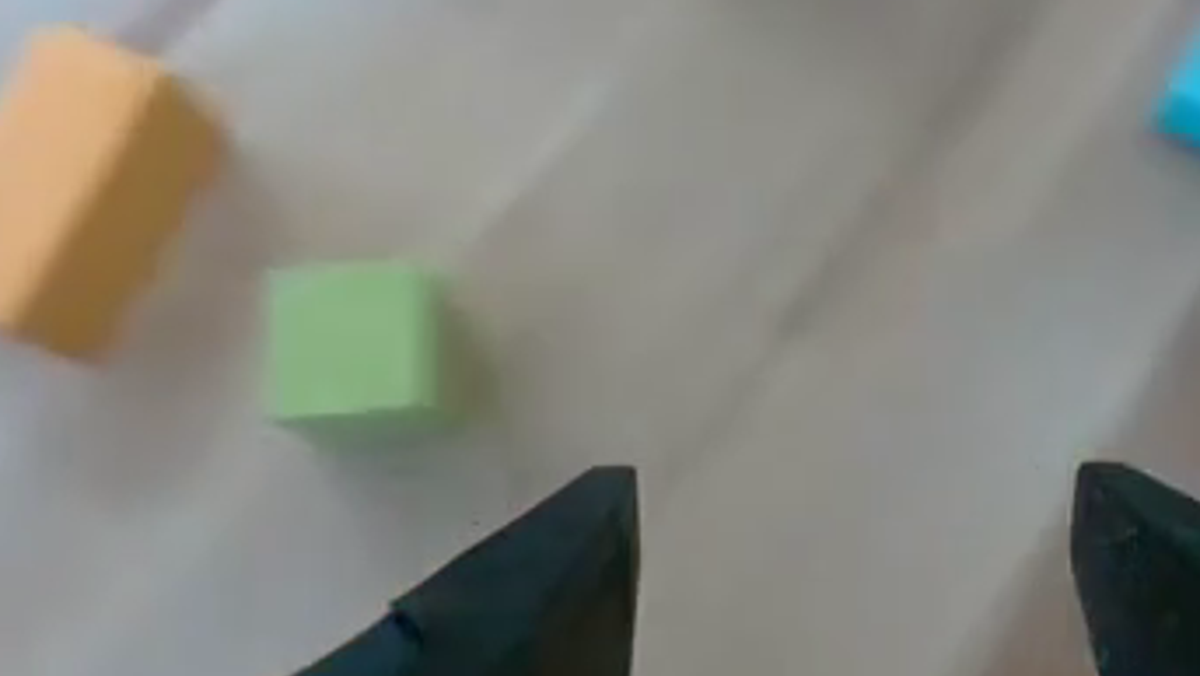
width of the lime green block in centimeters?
3.3 cm
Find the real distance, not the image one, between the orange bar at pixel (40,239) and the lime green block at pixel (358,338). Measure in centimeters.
6.7 cm
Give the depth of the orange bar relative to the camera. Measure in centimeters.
21.9 cm
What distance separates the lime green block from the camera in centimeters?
21.5 cm
